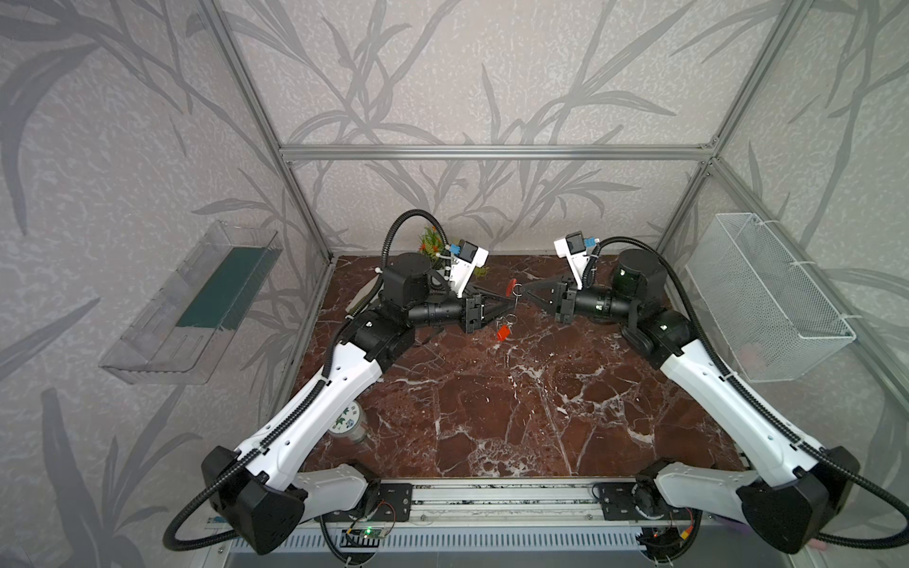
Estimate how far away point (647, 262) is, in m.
0.519
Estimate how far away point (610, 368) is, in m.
0.964
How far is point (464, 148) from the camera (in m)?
0.969
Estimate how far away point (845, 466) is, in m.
0.392
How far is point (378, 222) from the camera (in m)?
1.185
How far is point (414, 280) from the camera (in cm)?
50.6
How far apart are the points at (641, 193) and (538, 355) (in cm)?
61.5
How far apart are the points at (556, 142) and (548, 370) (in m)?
0.636
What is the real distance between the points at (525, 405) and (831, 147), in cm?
83.8
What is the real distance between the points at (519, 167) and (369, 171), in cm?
44.8
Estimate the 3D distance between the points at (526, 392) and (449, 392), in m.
0.203
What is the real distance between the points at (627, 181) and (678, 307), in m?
0.452
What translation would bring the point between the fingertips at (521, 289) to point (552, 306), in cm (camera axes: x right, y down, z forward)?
5.0, 2.9, -3.0
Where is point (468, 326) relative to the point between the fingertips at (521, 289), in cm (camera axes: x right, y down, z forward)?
-9.4, 5.9, -7.8
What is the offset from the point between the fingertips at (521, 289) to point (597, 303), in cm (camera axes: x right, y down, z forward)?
11.8, 2.2, -6.3
